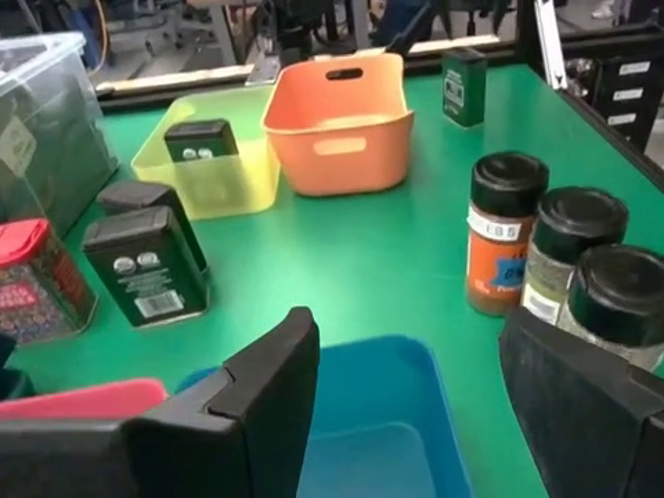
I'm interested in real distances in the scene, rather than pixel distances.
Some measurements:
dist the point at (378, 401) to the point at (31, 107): 41.8cm
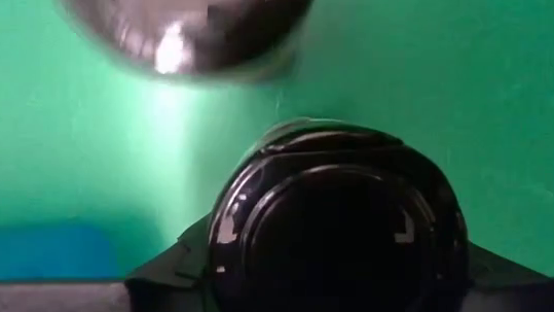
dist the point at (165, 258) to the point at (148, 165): 10.5cm
